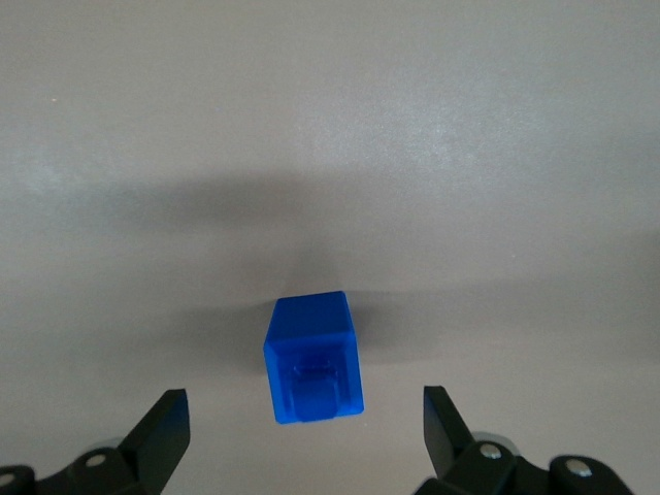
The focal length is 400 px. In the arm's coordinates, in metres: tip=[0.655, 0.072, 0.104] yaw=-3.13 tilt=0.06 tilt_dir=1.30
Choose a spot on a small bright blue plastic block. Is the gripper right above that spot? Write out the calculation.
Small bright blue plastic block: at (310, 348)
Going straight down, the gripper lands at: (317, 336)
Gap right in the picture ~ -0.003 m
Gap up in the picture ~ -0.005 m
Picture right, in the arm's axes = (cos(yaw), sin(yaw)) = (cos(-3.13), sin(-3.13)) = (-1.000, -0.012)
Picture up, in the arm's axes = (-sin(yaw), cos(yaw)) = (0.012, -1.000)
Move = gap right * picture right + gap up * picture up = -0.003 * (-1.000, -0.012) + (-0.005) * (0.012, -1.000) = (0.003, 0.005) m
New position = tip + move = (0.655, 0.072) + (0.003, 0.005) = (0.658, 0.077) m
Distance to move = sqrt(0.003**2 + 0.005**2) = 0.006 m
Lined up (within 0.02 m)? 0.006 < 0.02, so yes
